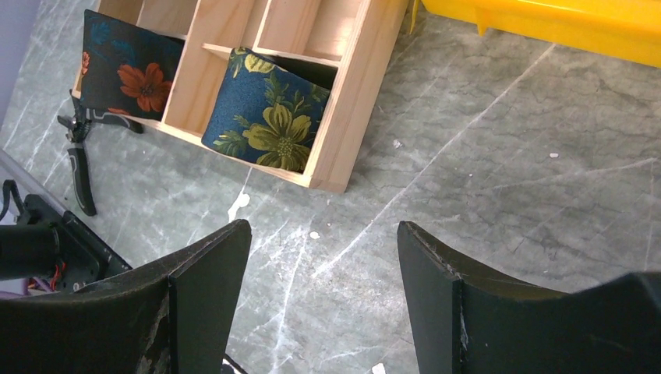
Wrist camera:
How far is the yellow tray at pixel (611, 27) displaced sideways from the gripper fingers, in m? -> right: 0.127m
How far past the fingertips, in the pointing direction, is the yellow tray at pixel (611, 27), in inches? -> about 2.6in
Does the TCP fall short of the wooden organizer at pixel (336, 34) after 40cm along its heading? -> nope
